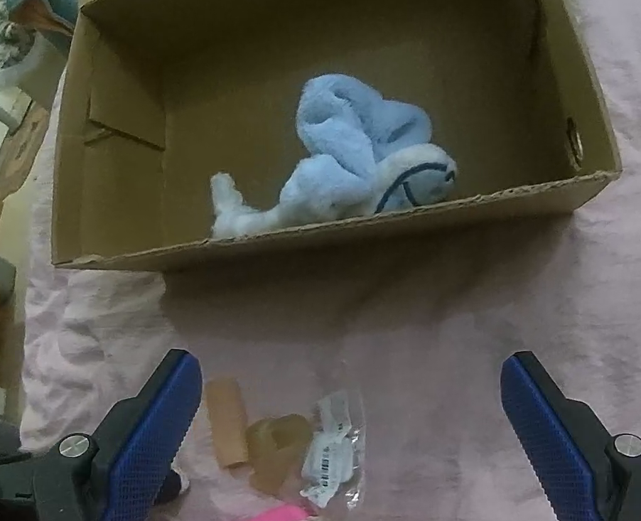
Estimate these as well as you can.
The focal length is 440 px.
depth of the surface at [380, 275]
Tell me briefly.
That's 23.6cm.
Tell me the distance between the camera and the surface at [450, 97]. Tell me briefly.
24.1cm or so.
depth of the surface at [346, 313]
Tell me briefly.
It's about 23.6cm away.
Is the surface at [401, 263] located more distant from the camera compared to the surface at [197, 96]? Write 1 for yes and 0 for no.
0
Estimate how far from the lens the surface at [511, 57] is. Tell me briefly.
Depth: 22.7cm.
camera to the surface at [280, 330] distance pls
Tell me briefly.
Maybe 24.7cm.
